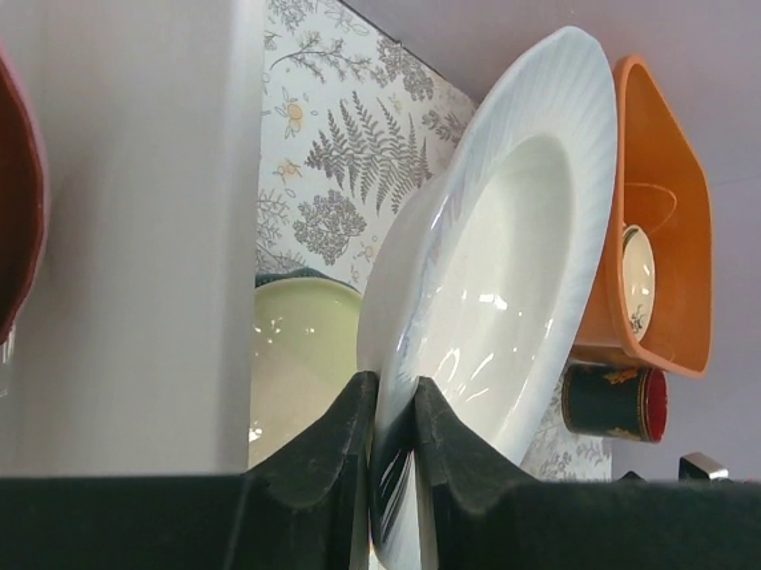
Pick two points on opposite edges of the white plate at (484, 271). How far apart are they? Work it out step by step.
Physical span ≈ 15.1 cm
Edges: (379, 554), (576, 28)
Span in the image = √((576 - 379)² + (554 - 28)²) = 562 px
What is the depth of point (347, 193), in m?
0.418
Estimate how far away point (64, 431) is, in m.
0.198
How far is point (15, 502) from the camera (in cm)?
3.3
